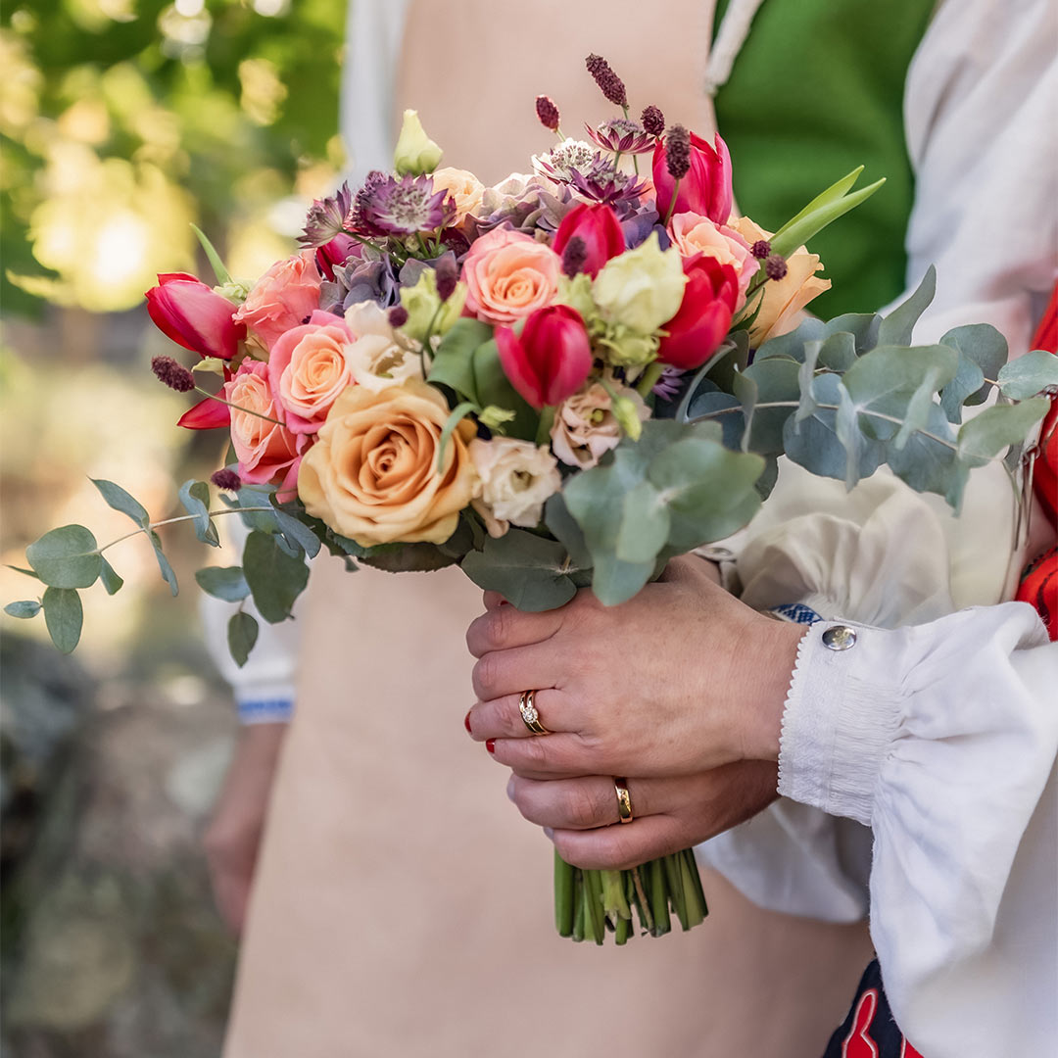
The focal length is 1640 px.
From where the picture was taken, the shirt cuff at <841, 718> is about 0.670 meters away.
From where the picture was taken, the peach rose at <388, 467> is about 0.611 meters away.
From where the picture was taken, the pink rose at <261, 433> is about 0.638 meters away.
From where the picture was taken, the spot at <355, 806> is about 0.965 meters away.
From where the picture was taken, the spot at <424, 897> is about 0.936 meters away.
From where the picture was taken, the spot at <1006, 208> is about 0.818 meters away.
